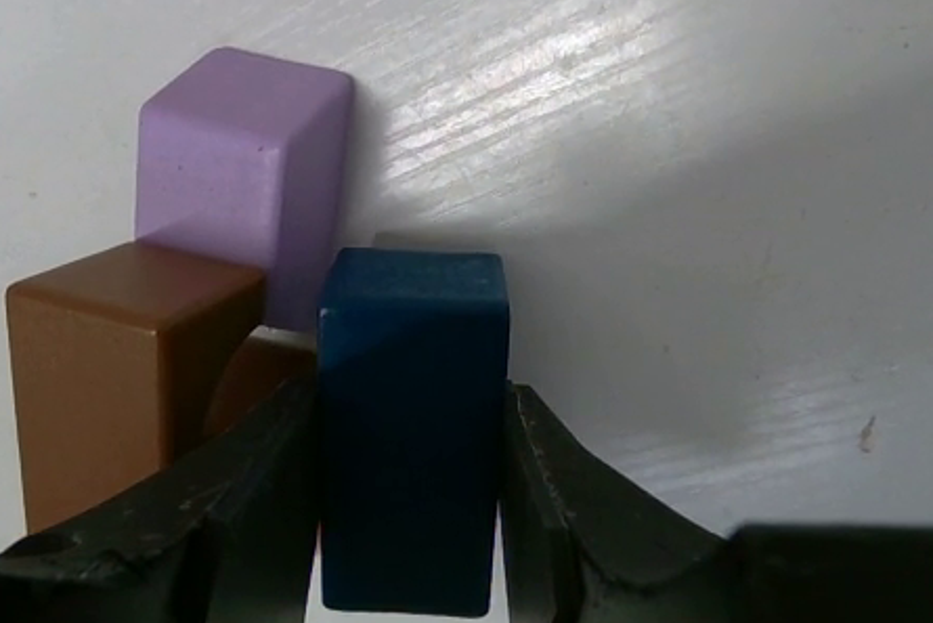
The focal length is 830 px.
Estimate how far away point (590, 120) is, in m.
0.142
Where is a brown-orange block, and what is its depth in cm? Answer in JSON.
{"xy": [107, 372], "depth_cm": 12.3}
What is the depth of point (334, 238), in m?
0.163
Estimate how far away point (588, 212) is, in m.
0.147
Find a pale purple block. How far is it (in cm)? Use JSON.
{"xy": [246, 183], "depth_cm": 13.9}
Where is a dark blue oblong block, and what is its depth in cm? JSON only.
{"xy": [411, 424], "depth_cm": 13.4}
